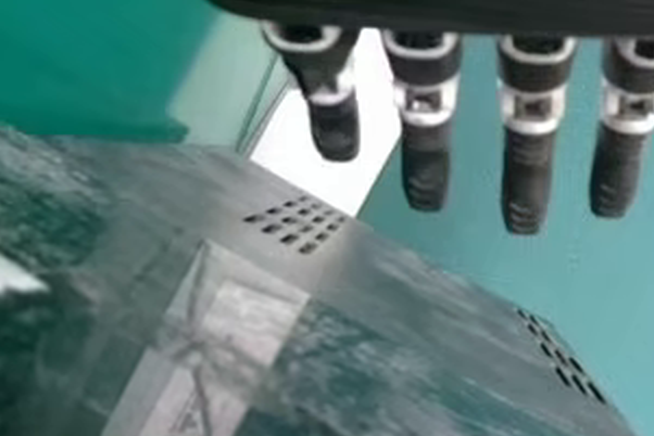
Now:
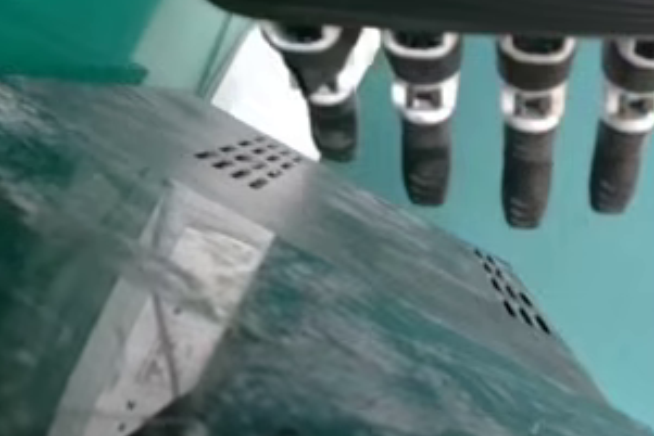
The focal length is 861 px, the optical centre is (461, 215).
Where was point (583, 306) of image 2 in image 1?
[622, 365]
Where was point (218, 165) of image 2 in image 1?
[266, 230]
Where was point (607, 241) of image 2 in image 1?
[646, 299]
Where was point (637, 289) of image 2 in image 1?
out of view
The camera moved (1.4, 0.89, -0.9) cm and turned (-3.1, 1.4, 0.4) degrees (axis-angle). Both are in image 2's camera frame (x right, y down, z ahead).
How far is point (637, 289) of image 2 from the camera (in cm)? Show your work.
In image 1: out of view, so can't triangulate
Depth by eye ≈ 70.4 cm
